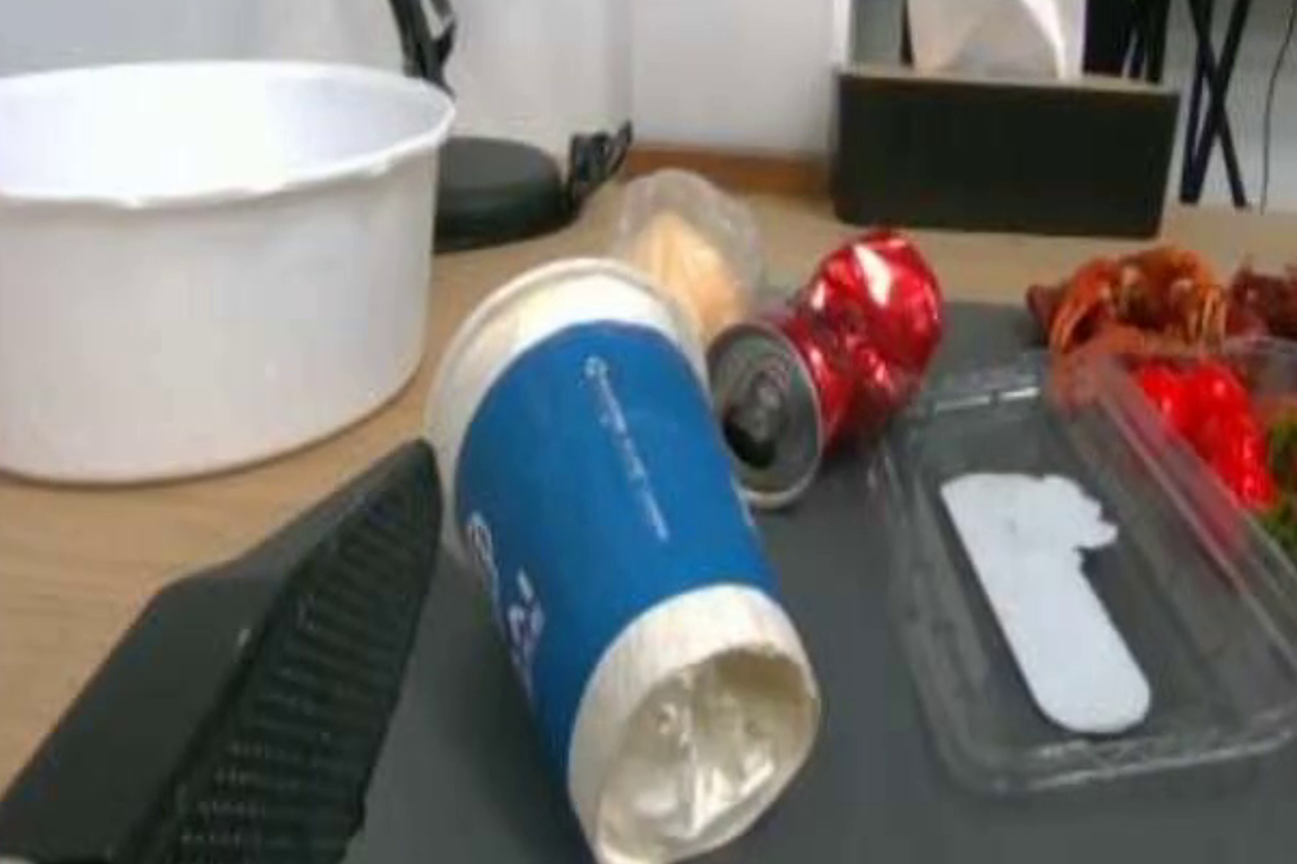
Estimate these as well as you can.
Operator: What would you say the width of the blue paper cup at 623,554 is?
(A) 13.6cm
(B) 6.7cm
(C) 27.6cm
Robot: B
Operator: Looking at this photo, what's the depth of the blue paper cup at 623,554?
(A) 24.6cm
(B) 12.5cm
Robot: A
